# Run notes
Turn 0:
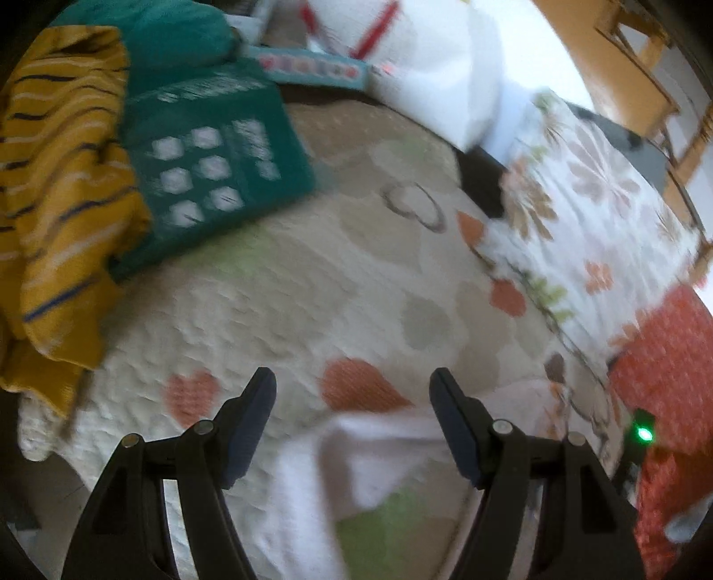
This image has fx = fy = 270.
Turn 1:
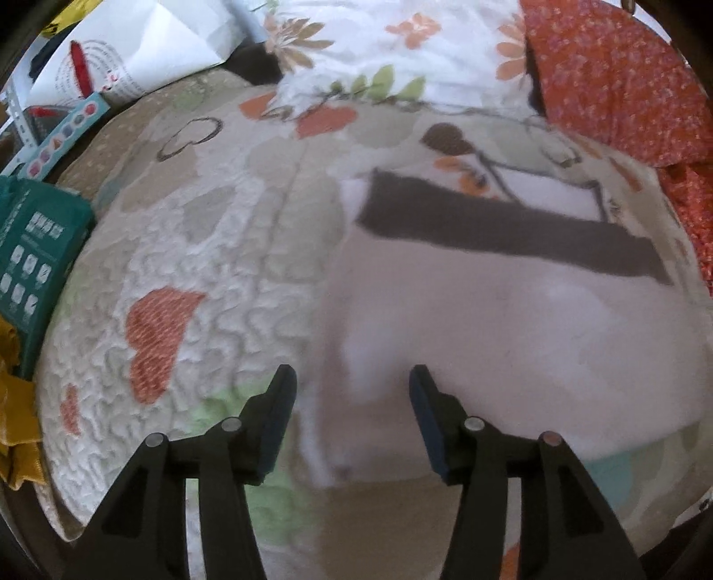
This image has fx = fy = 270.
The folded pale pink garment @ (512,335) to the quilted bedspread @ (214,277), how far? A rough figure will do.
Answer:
9 inches
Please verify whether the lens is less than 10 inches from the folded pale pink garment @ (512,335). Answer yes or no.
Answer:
yes
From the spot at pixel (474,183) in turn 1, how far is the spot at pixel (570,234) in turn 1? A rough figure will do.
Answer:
4 inches
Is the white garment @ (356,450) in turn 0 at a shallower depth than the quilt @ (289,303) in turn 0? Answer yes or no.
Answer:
yes
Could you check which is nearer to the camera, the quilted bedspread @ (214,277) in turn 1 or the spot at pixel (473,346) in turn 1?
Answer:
the spot at pixel (473,346) in turn 1
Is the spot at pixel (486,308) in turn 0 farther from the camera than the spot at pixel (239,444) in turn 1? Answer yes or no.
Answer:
yes
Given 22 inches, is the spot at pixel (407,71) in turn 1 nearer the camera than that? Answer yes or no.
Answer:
yes
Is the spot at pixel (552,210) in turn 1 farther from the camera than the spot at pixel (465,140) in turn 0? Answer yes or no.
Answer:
no
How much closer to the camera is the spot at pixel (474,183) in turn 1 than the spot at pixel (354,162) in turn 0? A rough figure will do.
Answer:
6 inches
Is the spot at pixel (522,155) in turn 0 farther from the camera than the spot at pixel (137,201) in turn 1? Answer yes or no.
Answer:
yes
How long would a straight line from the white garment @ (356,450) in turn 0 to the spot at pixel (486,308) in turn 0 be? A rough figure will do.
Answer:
11 inches
